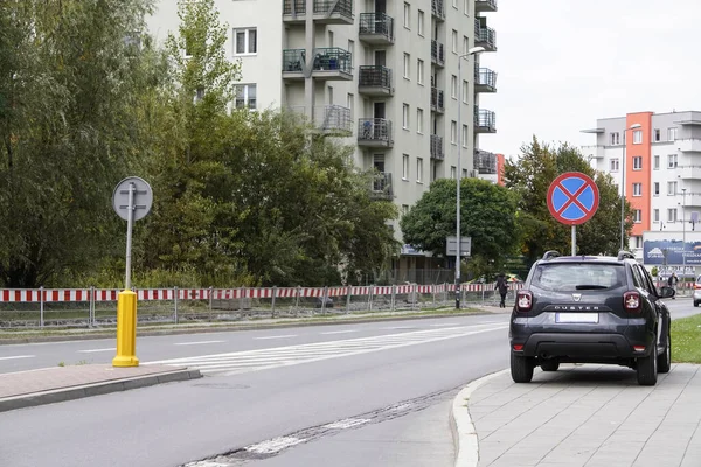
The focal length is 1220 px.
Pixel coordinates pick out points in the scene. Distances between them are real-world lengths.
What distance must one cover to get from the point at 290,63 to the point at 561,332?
4819cm

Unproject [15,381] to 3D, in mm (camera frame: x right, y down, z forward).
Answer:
(-4065, 1795, 14805)

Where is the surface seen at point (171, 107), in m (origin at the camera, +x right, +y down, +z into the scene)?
(-6.55, -4.58, 44.50)

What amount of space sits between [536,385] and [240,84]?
160ft

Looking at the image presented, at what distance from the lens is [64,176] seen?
32906 mm

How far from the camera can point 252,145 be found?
4850 cm

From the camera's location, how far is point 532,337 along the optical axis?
14836mm

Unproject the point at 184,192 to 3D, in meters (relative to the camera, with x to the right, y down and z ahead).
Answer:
(-6.37, -1.59, 46.66)

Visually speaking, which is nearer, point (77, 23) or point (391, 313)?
point (77, 23)

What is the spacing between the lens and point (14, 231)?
1316 inches

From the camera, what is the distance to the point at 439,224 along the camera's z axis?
66.9 meters

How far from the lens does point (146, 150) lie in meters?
35.8

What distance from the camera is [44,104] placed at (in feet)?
104

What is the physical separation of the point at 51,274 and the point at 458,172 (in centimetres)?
2341

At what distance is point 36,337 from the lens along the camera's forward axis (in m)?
27.1

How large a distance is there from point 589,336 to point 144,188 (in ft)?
22.8

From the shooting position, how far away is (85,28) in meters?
34.2

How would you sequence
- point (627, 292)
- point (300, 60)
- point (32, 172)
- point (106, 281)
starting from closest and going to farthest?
point (627, 292) → point (32, 172) → point (106, 281) → point (300, 60)

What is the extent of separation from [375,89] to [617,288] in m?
51.9

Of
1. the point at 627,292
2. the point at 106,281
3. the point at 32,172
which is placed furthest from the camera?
the point at 106,281

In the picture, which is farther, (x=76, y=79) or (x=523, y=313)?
(x=76, y=79)

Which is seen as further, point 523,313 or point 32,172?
point 32,172

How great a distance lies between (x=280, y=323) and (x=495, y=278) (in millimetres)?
34605
